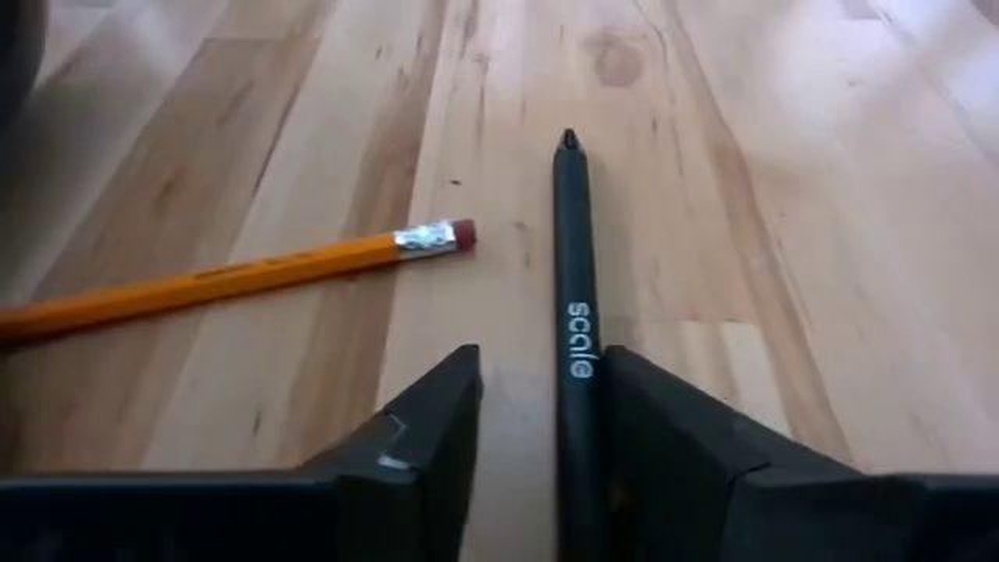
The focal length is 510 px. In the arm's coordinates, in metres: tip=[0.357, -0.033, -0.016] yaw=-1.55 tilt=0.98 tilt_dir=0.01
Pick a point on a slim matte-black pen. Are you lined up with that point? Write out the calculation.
Slim matte-black pen: pixel (578, 320)
Where the gripper would land if lowered vertically: (549, 373)
Gap right in the picture ≈ 0.007 m
Gap up in the picture ≈ 0.011 m
Picture right, in the arm's axes = (cos(yaw), sin(yaw)) = (cos(-1.55), sin(-1.55)) = (0.021, -1.000)
Picture up, in the arm's axes = (-sin(yaw), cos(yaw)) = (1.000, 0.021)
Move = gap right × picture right + gap up × picture up = 0.007 × (0.021, -1.000) + 0.011 × (1.000, 0.021) = (0.011, -0.007) m
Target = tip + move = (0.357, -0.033) + (0.011, -0.007) = (0.368, -0.040) m
Distance to move = √(0.011² + (-0.007)²) = 0.013 m
Lined up (within 0.02 m)? 0.013 < 0.02, so yes
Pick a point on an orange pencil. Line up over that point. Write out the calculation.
Orange pencil: pixel (47, 319)
Where the gripper would land if lowered vertically: (549, 373)
Gap right in the picture ≈ -0.115 m
Gap up in the picture ≈ 0.013 m
Picture right, in the arm's axes = (cos(yaw), sin(yaw)) = (cos(-1.55), sin(-1.55)) = (0.021, -1.000)
Picture up, in the arm's axes = (-sin(yaw), cos(yaw)) = (1.000, 0.021)
Move = gap right × picture right + gap up × picture up = -0.115 × (0.021, -1.000) + 0.013 × (1.000, 0.021) = (0.011, 0.115) m
Target = tip + move = (0.357, -0.033) + (0.011, 0.115) = (0.368, 0.082) m
Distance to move = √(0.011² + 0.115²) = 0.116 m
Lined up already (within 0.02 m)? 0.116 ≥ 0.02, so no
